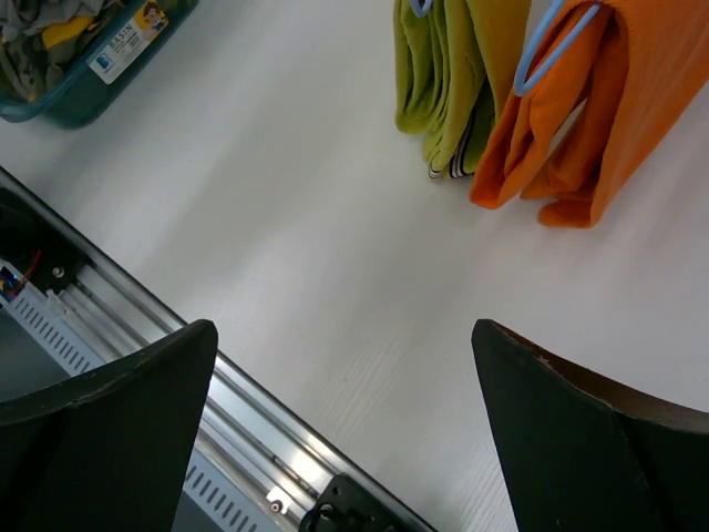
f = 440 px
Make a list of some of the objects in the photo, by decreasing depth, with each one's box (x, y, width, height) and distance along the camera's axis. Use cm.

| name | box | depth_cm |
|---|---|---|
| teal plastic bin | [0, 0, 198, 129] | 57.0 |
| orange folded garment | [470, 0, 239, 227] | 31.4 |
| olive green folded garment | [394, 0, 136, 177] | 28.2 |
| blue plastic hanger | [514, 0, 88, 98] | 22.5 |

